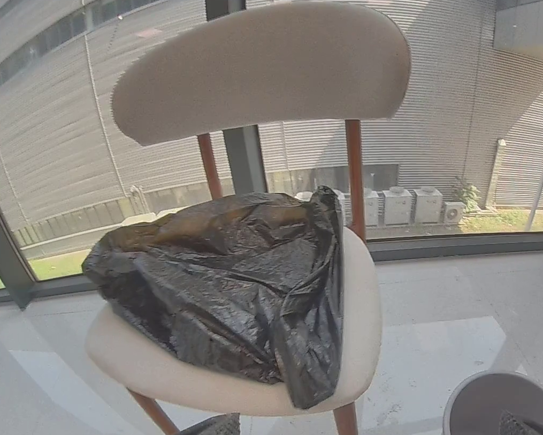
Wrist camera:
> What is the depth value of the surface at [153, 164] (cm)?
102.1 centimeters.
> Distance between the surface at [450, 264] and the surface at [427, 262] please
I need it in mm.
94 millimeters.
